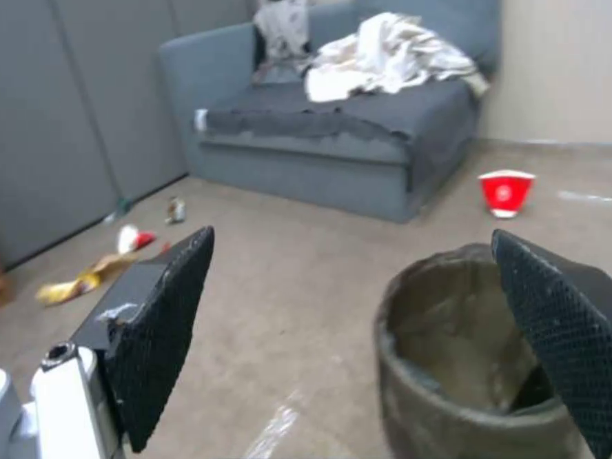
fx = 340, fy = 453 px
Checking: how far is pixel (318, 374) from my camera right now? No need to be exact.
0.75 metres

From where the camera sits, does pixel (530, 426) lie nearer than pixel (546, 131)? True or false?
True

Find the depth of pixel (299, 100). No need to be exact.
1.41 metres

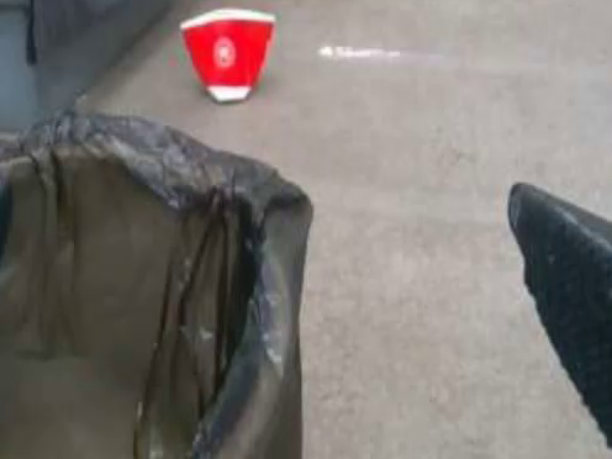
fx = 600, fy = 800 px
Checking: how far is pixel (206, 193) from my camera right now? No need to be exact.
0.31 metres

From where the camera sits, does pixel (421, 388) lie nearer than pixel (33, 177)? True or false?
False

Find the depth of pixel (186, 275). No need to be exact.
0.33 metres

